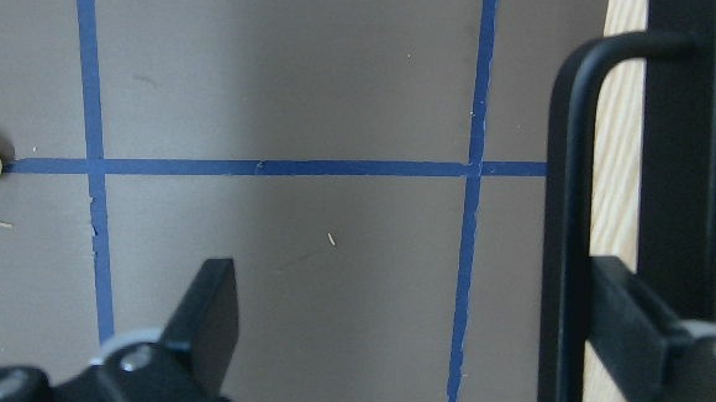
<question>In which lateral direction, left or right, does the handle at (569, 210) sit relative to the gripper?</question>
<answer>right</answer>
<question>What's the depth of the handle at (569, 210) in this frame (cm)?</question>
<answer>13</answer>
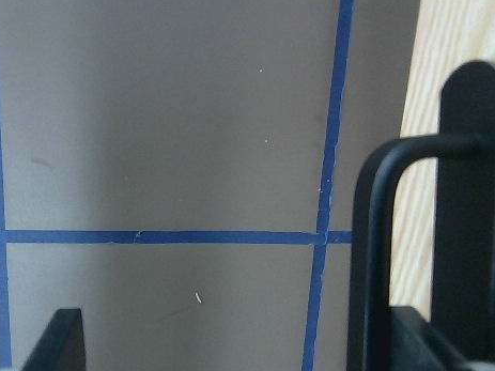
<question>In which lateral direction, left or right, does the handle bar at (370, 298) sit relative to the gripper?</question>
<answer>right</answer>
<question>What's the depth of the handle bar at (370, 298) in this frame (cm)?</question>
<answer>14</answer>
